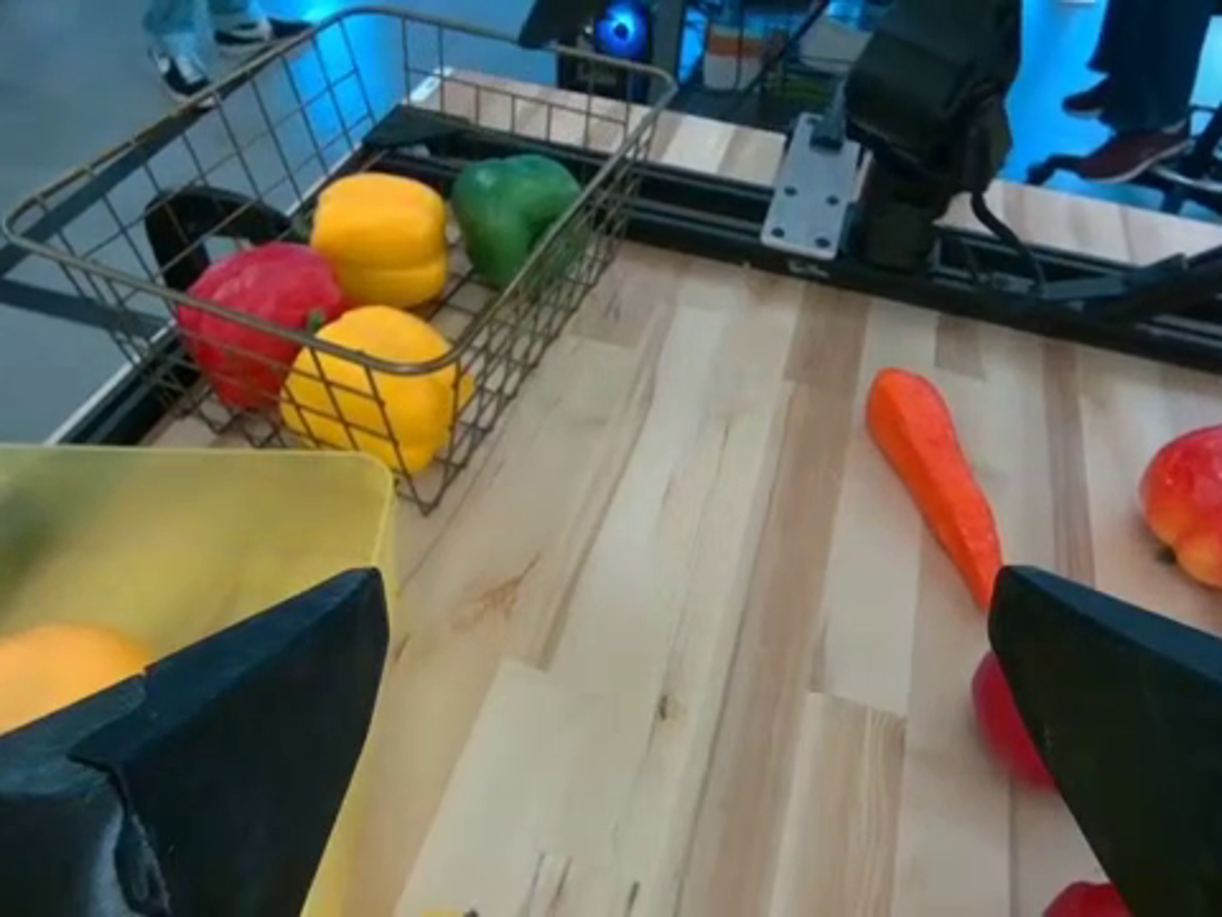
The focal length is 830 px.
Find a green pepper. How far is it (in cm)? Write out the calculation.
Location: (518, 192)
Edge pixels: (467, 250), (541, 156)
Apparent span = √((541 - 467)² + (250 - 156)²) = 120 px
Physical span ≈ 7.2 cm
Distance from the camera = focal length · physical span / apparent span = 830 · 7.2 / 120 = 49.8 cm
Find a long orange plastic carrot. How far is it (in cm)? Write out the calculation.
Location: (907, 424)
Edge pixels: (915, 501), (969, 467)
Apparent span = √((969 - 915)² + (501 - 467)²) = 64 px
Physical span ≈ 3.1 cm
Distance from the camera = focal length · physical span / apparent span = 830 · 3.1 / 64 = 40.2 cm
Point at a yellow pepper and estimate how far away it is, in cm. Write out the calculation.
Location: (383, 212)
Edge pixels: (311, 239), (444, 239)
Apparent span = 444 - 311 = 133 px
Physical span ≈ 7.3 cm
Distance from the camera = focal length · physical span / apparent span = 830 · 7.3 / 133 = 45.6 cm
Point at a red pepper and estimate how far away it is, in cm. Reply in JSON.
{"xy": [276, 284], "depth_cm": 41.3}
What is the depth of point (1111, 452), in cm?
46.8
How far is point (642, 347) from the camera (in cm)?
50.3
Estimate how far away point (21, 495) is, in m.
0.356
